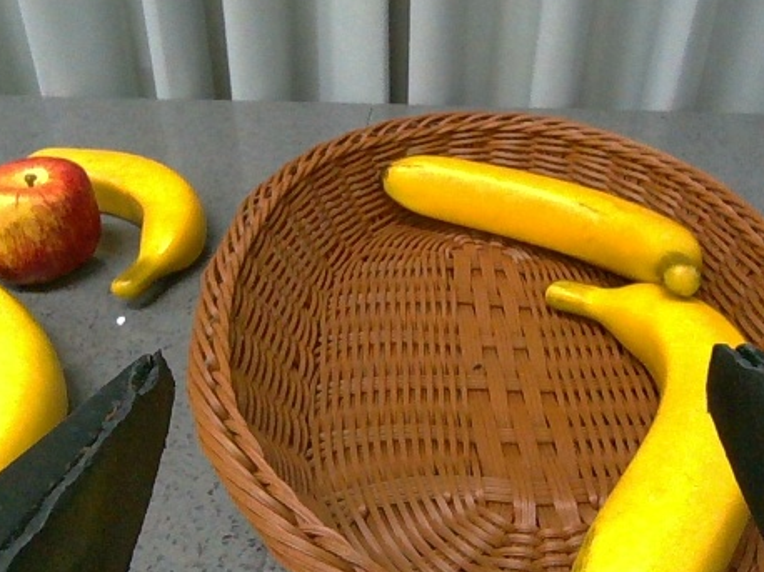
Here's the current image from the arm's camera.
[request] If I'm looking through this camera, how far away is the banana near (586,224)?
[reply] 0.358 m
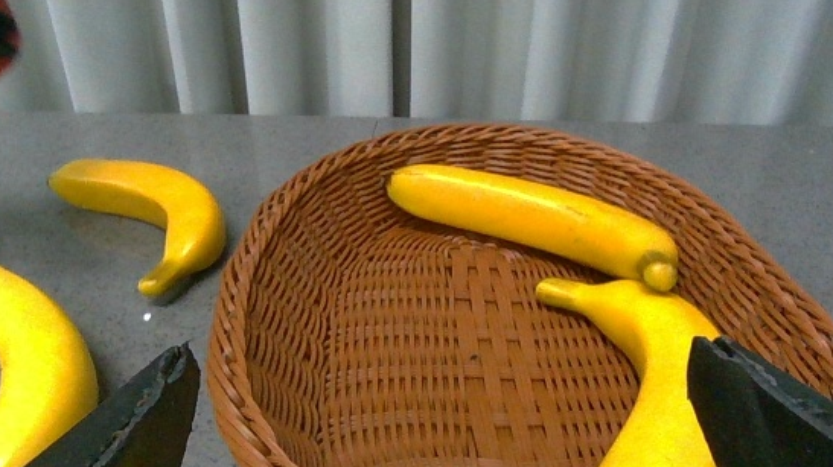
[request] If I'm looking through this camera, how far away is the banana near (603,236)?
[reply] 0.346 m
